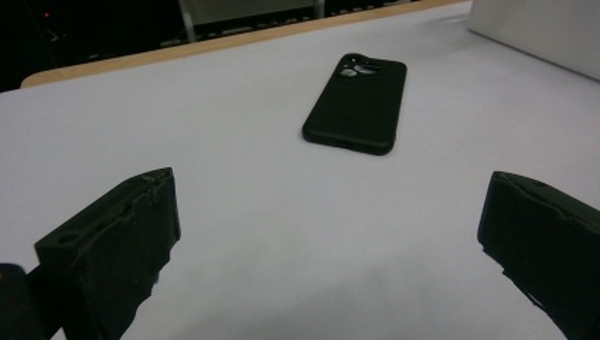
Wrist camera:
Let me check the distance from the phone @ 357,102 to pixel 442,135. (Unit: centimetres) Answer in JSON.
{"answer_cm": 8.0}
Determine whether the phone @ 357,102 is located at a distance greater than 10 cm from the camera. Answer in JSON.
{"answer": true}
Which one is farther, camera-wise: pixel 442,135 or pixel 310,218? Answer in JSON.
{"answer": "pixel 442,135"}
From this vantage point, how far off is pixel 256,105? (Unit: centimetres) Answer in JSON.
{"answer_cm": 30.7}
Of the two, pixel 313,157 and pixel 353,235, which is closest to the camera? Answer in JSON.
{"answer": "pixel 353,235"}
how far apart pixel 353,235 and pixel 256,105
(Unit: centimetres) Answer in JSON.
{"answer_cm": 17.3}
How far away does pixel 556,145 sit from the point where this was shot? (Unit: centimetres) Answer in JSON.
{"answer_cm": 25.6}
